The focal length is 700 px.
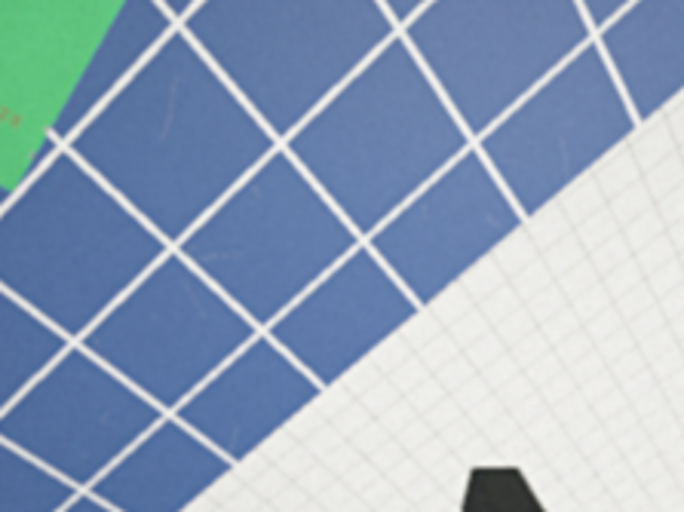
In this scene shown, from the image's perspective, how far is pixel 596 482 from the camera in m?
0.384

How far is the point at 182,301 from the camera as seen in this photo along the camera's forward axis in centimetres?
25.3

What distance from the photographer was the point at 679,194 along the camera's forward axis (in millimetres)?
321

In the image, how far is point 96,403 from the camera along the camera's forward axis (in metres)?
0.255

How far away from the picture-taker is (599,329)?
1.107 feet
